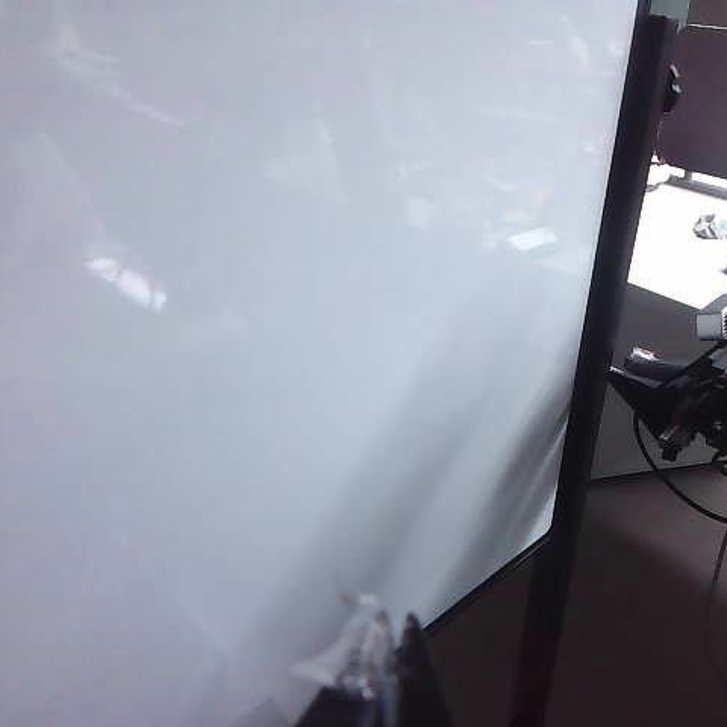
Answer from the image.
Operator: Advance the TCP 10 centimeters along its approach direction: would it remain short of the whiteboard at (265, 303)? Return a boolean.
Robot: True
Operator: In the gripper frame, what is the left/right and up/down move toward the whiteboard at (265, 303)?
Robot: 8.9 centimeters left, then 6.0 centimeters down.
